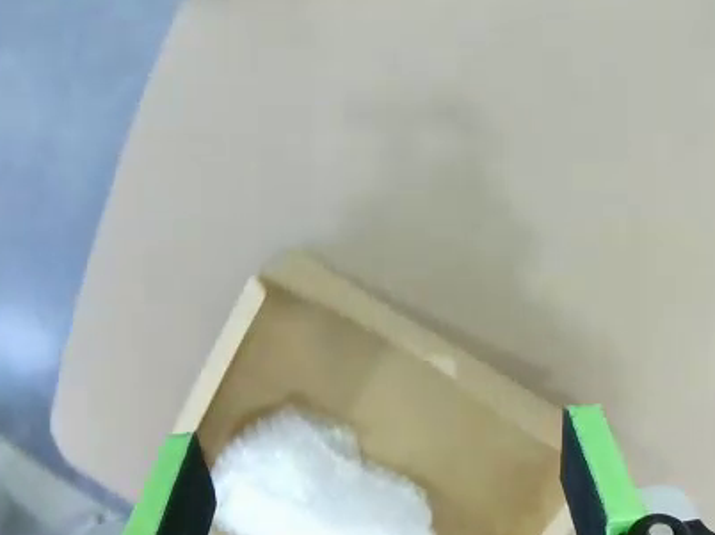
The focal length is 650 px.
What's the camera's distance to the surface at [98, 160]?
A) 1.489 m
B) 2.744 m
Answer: A)
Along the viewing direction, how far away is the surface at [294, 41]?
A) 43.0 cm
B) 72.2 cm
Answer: A)
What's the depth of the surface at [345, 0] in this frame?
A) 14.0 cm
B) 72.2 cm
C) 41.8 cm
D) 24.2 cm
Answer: C)
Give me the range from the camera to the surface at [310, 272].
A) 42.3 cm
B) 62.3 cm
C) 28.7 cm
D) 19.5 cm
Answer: A)
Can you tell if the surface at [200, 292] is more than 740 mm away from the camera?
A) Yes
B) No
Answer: B)
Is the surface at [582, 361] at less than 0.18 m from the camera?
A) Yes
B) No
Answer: B)
